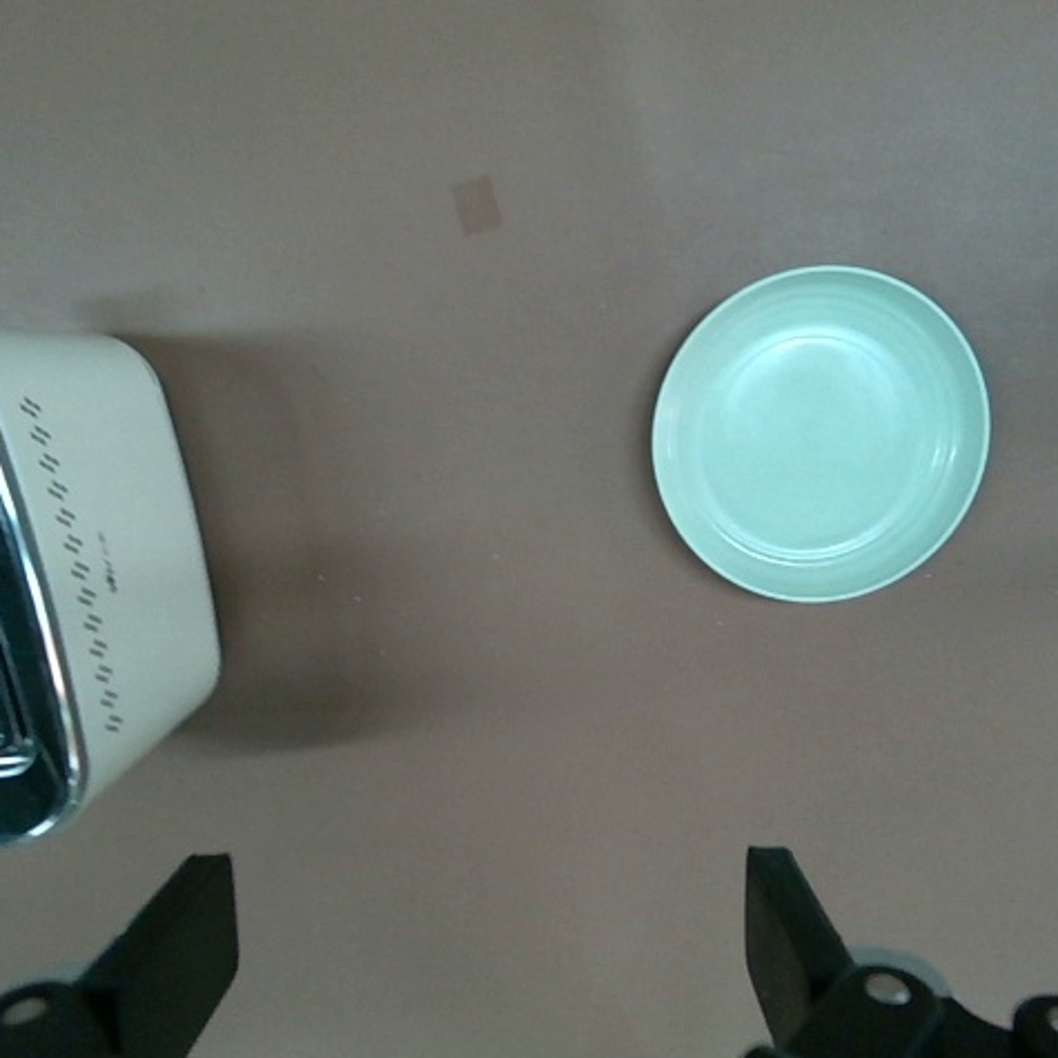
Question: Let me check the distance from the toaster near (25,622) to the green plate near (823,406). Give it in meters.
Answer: About 0.441 m

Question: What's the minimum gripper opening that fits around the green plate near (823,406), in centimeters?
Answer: About 19.8 cm

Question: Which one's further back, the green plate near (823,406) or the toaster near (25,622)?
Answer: The green plate

